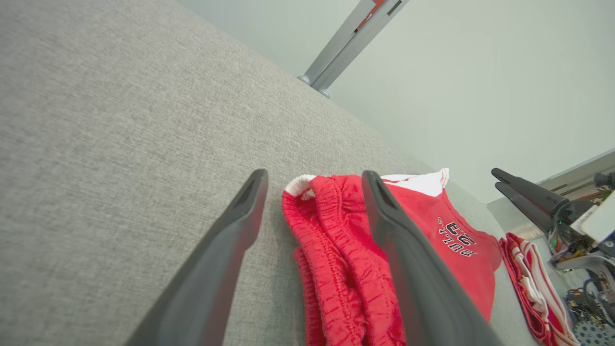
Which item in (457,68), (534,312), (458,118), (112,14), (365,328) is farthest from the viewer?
(458,118)

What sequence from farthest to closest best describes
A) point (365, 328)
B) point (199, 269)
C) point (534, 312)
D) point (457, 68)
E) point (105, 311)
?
point (457, 68), point (534, 312), point (365, 328), point (105, 311), point (199, 269)

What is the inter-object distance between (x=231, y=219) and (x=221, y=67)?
18.5 centimetres

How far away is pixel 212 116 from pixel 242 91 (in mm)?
51

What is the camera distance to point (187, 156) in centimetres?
14.5

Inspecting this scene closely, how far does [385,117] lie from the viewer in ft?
2.34

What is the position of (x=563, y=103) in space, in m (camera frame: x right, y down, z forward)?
(0.759, -0.177, 0.660)

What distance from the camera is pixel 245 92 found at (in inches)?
8.39

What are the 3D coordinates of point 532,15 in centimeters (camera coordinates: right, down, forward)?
(49.8, -32.7, 49.2)

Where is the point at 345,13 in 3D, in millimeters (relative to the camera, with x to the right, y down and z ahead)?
(80, -324, 504)

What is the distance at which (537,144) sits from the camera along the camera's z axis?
2.591 feet

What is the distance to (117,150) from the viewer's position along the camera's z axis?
0.12m

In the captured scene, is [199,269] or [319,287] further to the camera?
[319,287]

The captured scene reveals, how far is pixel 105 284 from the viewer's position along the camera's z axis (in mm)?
94

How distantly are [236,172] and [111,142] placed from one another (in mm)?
71

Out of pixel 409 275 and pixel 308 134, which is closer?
pixel 409 275

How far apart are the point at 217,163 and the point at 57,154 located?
7.8 centimetres

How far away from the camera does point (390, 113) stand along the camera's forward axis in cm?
70.4

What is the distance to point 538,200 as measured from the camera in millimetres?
282

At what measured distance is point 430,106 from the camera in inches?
26.91

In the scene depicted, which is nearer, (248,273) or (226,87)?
(248,273)

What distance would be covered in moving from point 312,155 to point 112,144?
0.479 feet

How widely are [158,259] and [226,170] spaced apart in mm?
65
